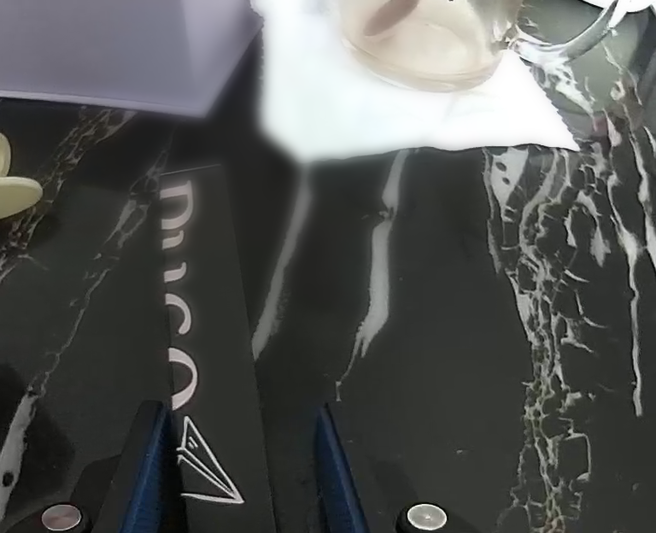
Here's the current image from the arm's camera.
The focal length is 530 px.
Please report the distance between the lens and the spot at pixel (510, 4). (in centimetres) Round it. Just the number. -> 17
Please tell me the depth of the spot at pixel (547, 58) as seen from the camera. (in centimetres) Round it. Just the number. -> 18
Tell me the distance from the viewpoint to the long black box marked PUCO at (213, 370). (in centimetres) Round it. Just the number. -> 11
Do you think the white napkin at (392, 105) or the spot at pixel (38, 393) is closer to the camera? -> spot at pixel (38, 393)
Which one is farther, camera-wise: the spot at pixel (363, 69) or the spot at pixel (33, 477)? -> spot at pixel (363, 69)
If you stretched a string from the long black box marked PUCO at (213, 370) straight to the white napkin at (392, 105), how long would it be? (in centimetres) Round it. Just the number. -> 13
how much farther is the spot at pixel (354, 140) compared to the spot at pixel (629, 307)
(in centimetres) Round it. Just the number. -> 3
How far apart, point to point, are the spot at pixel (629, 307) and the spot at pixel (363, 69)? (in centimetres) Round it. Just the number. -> 14
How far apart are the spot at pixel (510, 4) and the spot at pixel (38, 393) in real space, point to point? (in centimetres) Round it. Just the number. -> 20
